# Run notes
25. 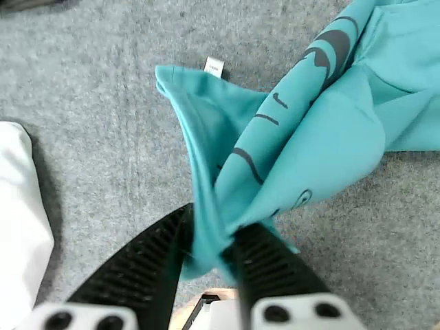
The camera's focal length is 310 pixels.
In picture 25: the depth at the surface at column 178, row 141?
Close to 26.2 cm.
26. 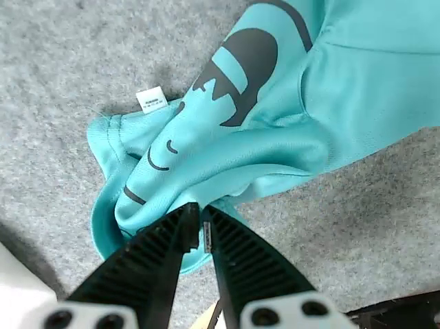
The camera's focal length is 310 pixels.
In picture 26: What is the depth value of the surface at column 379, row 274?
Its depth is about 25.1 cm.
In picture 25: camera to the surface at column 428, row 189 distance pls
Roughly 24.8 cm.
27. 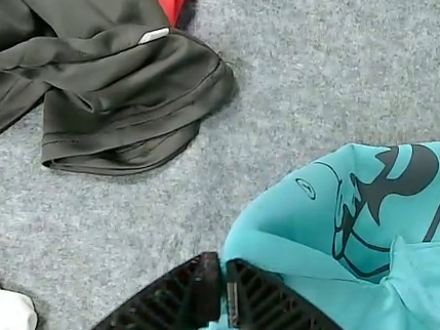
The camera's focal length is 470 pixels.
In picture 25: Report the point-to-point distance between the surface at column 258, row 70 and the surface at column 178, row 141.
It comes to 8.6 cm.
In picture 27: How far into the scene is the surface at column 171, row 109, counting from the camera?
Depth: 31.2 cm.
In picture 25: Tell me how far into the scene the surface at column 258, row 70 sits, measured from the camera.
The depth is 24.8 cm.
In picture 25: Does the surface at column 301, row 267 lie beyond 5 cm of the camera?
yes
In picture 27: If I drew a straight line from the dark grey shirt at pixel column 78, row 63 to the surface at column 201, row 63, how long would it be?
That's roughly 7.5 cm.
